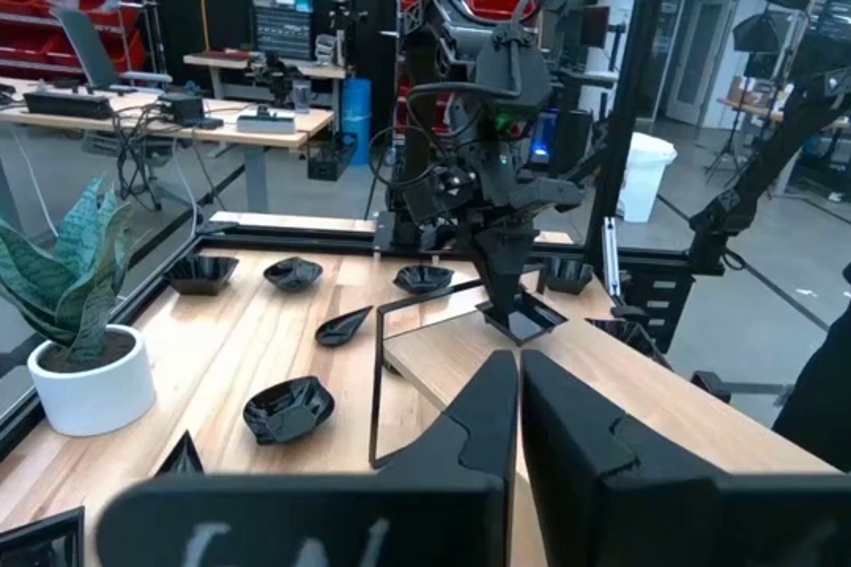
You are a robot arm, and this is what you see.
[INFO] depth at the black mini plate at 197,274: 77.6 centimetres.
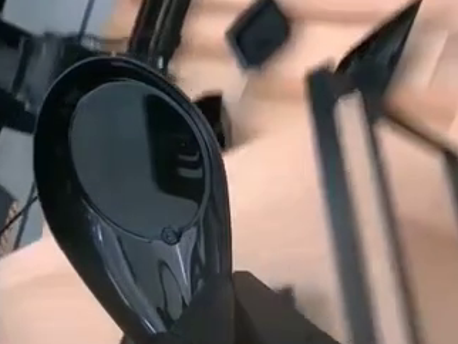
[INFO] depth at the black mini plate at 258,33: 44.3 centimetres.
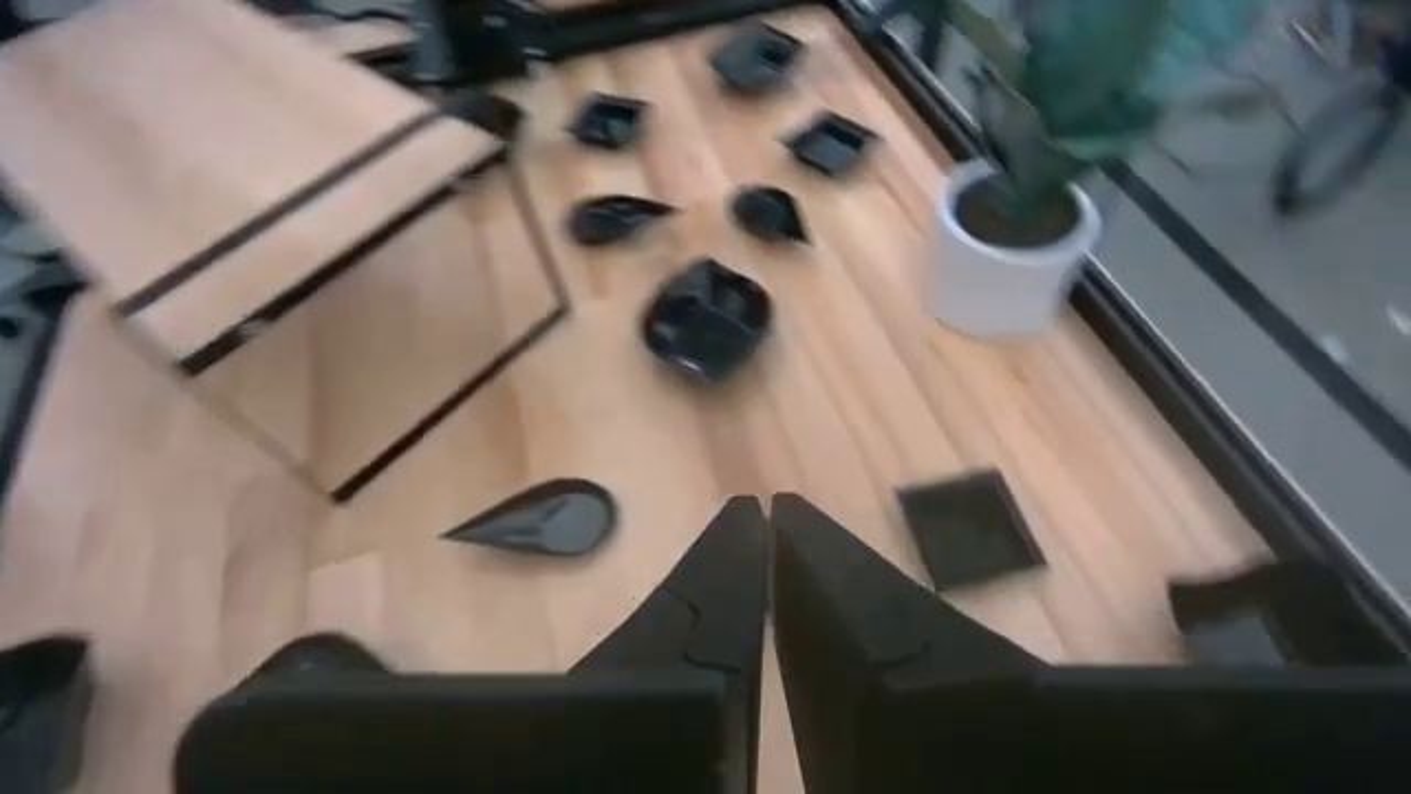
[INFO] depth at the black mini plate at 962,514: 39.5 centimetres.
